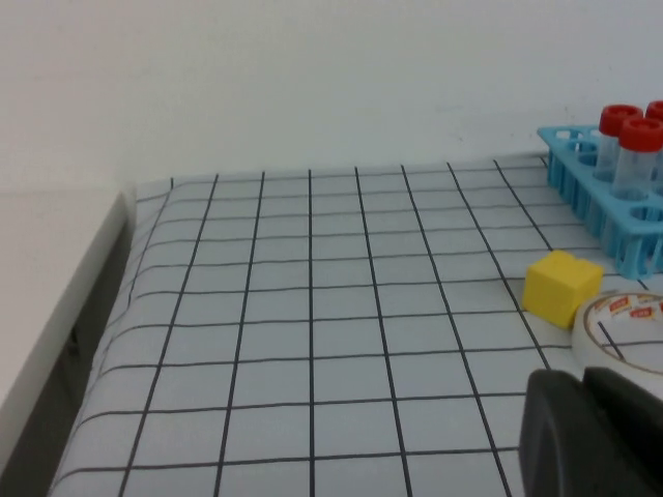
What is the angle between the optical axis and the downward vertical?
approx. 59°

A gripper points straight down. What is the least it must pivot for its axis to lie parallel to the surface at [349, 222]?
approx. 90°

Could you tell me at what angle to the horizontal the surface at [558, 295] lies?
approx. 86°

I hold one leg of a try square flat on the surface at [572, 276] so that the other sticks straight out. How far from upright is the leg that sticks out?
approx. 3°

